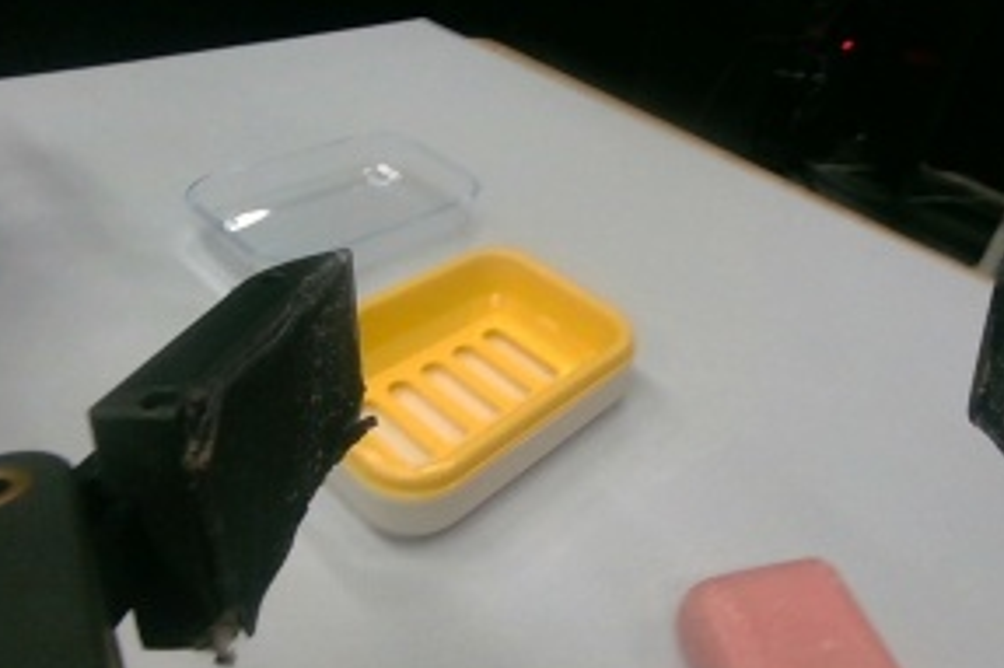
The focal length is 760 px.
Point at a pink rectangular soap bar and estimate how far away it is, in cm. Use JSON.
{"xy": [774, 624], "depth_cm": 22.2}
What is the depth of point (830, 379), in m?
0.370
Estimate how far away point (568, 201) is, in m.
0.483
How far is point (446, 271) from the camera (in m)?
0.339
